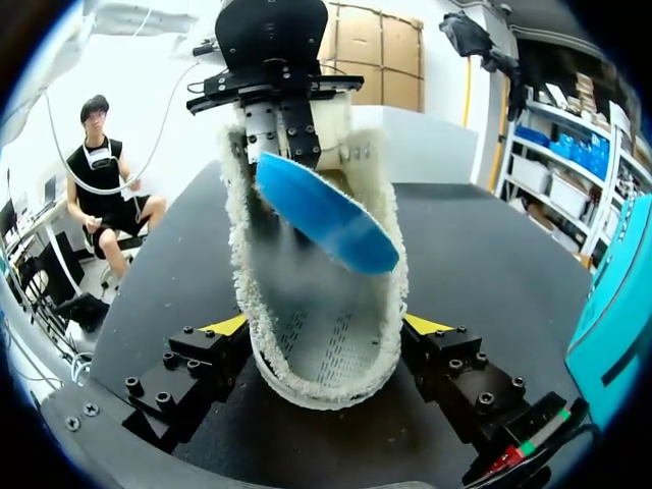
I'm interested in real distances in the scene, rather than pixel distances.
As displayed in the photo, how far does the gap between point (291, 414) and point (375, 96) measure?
1.611m

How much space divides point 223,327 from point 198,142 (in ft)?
5.304

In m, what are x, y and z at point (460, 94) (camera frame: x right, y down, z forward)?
(1.225, -1.364, 1.348)

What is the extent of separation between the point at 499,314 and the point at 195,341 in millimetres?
206

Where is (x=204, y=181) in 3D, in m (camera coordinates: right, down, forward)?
(-0.254, -0.124, 0.378)

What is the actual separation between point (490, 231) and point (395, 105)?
57.10 inches

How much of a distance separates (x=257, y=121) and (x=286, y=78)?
39 millimetres

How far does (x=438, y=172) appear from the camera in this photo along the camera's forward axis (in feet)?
1.315

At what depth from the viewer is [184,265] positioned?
168 millimetres

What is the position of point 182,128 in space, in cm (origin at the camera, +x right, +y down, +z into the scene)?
(-103.9, -81.2, 112.5)

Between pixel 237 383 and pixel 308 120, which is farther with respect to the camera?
pixel 308 120

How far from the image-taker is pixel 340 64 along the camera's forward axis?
105.0 centimetres

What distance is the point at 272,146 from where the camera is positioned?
0.132m

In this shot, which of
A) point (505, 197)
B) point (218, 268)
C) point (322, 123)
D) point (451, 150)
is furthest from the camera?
point (505, 197)

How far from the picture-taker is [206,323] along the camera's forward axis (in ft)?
0.399

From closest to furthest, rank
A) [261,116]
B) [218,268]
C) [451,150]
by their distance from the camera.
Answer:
[261,116] → [218,268] → [451,150]

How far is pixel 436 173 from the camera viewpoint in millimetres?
401

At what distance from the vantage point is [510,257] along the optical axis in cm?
19.7

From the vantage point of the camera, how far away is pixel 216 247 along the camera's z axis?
0.640 ft

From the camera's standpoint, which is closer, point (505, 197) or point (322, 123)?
point (322, 123)

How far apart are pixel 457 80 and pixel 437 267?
7.052ft

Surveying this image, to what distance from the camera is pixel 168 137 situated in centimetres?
111.7

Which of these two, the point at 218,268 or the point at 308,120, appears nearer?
the point at 308,120
